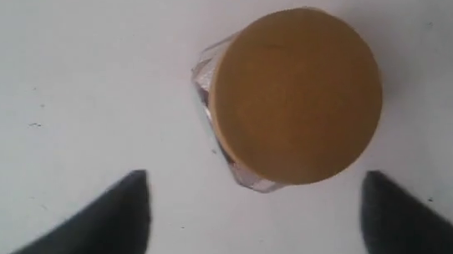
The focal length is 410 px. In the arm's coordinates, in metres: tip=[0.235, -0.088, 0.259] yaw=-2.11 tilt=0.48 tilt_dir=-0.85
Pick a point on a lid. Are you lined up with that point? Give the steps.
Lid: pixel (295, 97)
Where the gripper would land: (210, 152)
Offset right in the image: about 0.037 m
Offset up in the image: about 0.038 m
Image right, in the arm's axes = (cos(yaw), sin(yaw)) = (cos(-2.11), sin(-2.11)) = (-0.513, -0.858)
Image up, in the arm's axes = (-sin(yaw), cos(yaw)) = (0.858, -0.513)
Move = offset right * image right + offset up * image up = 0.037 * (-0.513, -0.858) + 0.038 * (0.858, -0.513) = (0.014, -0.051) m
Goal = tip + move = (0.235, -0.088) + (0.014, -0.051) = (0.249, -0.139) m
Length of the move = sqrt(0.014^2 + (-0.051)^2) = 0.053 m
Lined up (within 0.02 m)? 0.053 >= 0.02, so no
